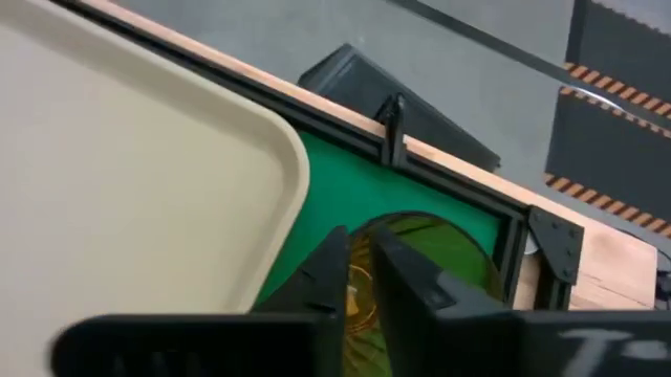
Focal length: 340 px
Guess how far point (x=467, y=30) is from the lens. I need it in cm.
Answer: around 156.4 centimetres
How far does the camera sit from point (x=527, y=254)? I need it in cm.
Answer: around 33.3 centimetres
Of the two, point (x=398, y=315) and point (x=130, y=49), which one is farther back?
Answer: point (x=130, y=49)
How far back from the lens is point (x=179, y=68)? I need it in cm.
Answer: around 30.7 centimetres
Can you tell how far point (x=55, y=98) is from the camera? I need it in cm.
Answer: around 30.4 centimetres
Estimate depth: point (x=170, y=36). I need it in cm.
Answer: around 33.1 centimetres
